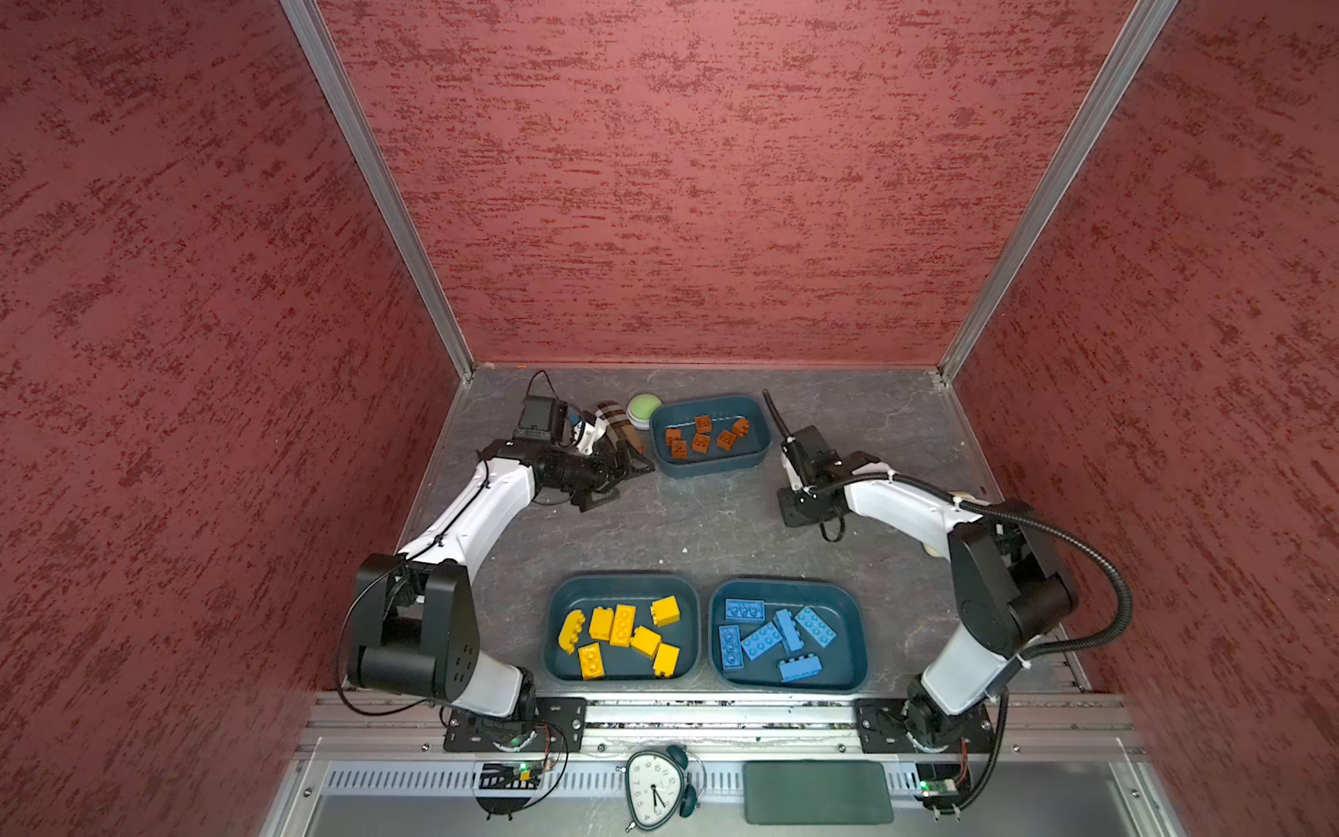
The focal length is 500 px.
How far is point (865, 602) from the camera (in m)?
0.882
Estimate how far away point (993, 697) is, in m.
0.589
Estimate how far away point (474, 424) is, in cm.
113.9
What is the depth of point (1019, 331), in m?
1.038
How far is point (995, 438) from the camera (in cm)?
111.2
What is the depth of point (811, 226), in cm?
99.4
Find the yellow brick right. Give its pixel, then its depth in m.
(665, 611), 0.841 m
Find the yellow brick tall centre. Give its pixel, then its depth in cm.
(625, 614), 85.3 cm
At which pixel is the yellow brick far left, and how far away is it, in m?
(569, 632), 0.814 m
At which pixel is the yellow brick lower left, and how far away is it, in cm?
(602, 622), 82.5 cm
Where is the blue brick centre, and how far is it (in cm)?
(766, 637), 81.8 cm
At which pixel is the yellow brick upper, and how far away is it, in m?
(590, 656), 0.805 m
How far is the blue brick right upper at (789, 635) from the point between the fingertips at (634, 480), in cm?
35.6
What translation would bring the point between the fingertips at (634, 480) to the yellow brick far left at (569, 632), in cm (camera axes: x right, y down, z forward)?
-10.0, 24.1, -4.4
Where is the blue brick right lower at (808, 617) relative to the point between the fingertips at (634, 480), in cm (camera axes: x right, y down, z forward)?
29.5, 23.1, -0.6
